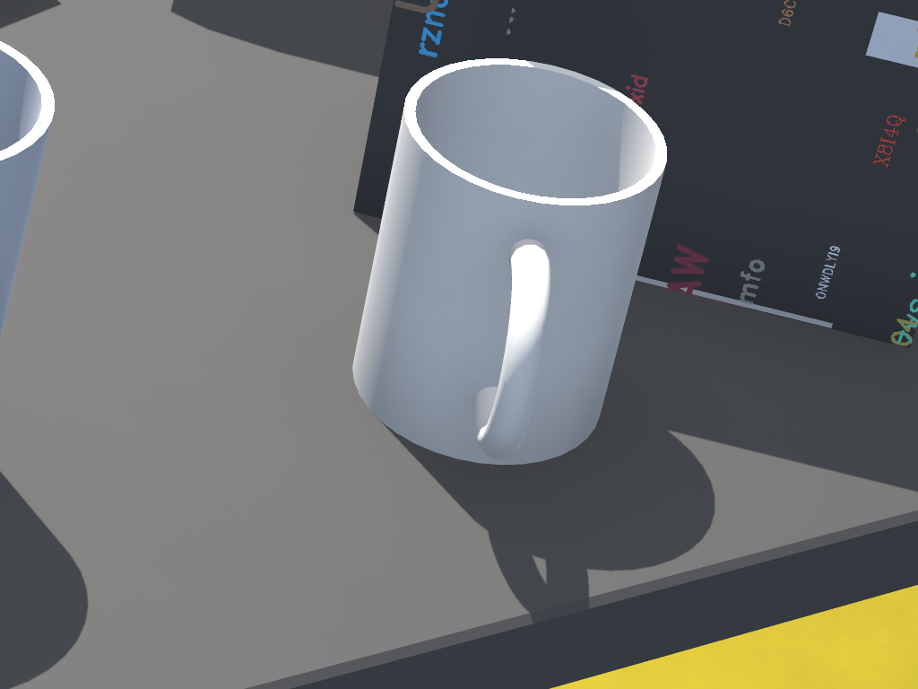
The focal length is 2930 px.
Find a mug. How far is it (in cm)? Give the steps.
Position in the image: (506, 259)
Edges: (470, 460), (549, 64)
Size in pixels = √((549 - 470)² + (460 - 64)²) = 404 px
Real size ≈ 10.9 cm
Depth = focal length · real size / size in pixels = 2930 · 10.9 / 404 = 79.1 cm
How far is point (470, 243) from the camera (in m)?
0.749
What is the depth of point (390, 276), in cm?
77.4
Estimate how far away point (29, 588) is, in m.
0.714
